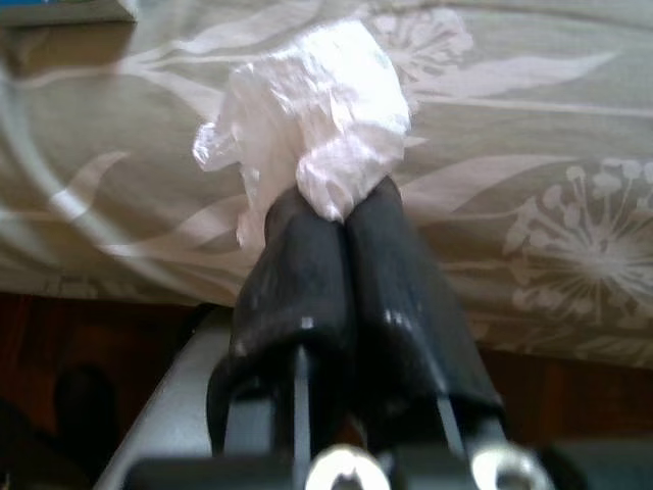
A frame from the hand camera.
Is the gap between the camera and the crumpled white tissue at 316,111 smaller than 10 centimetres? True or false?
true
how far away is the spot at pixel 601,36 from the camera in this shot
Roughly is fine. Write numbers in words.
sixteen centimetres
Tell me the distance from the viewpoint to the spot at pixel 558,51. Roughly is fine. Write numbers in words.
sixteen centimetres
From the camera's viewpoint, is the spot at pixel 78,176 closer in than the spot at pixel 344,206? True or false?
false
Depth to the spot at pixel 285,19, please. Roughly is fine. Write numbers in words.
sixteen centimetres
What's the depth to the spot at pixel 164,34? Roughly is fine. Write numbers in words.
sixteen centimetres
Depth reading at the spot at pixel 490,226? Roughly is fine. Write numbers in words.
seventeen centimetres
